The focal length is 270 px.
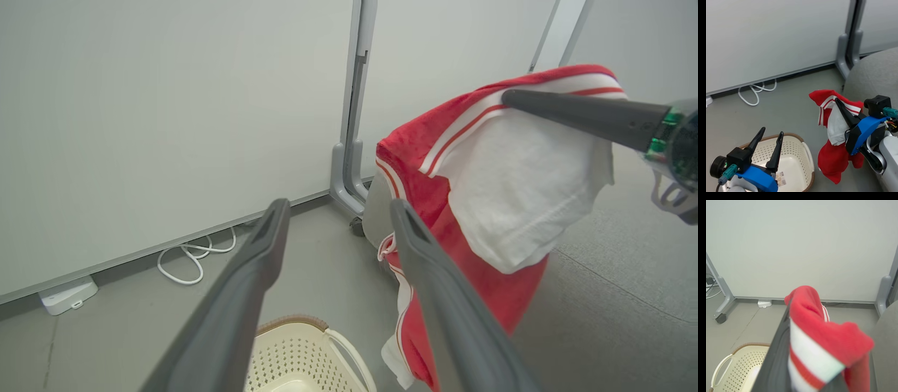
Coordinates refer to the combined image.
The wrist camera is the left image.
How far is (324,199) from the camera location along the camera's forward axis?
3.208 ft

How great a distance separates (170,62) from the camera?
1.545 feet

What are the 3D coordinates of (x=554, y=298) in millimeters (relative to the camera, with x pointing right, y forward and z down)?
(267, 339, 145)

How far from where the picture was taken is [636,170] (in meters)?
0.52

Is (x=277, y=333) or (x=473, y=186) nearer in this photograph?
(x=473, y=186)

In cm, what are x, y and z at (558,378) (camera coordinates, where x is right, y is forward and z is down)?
(28.5, 34.6, 26.1)

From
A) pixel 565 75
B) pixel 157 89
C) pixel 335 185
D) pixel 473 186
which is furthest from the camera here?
pixel 335 185

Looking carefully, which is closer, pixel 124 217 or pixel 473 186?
pixel 473 186

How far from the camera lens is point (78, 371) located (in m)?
0.45

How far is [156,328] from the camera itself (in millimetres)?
531

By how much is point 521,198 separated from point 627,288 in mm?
271

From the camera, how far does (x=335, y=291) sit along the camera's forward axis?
655 millimetres

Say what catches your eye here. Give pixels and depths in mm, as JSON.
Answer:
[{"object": "garment", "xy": [518, 186], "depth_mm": 173}]

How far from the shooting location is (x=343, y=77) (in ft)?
2.35

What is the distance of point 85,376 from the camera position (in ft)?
1.44

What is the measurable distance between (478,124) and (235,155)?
578mm

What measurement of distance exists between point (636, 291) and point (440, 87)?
837mm

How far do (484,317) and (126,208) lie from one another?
0.69m
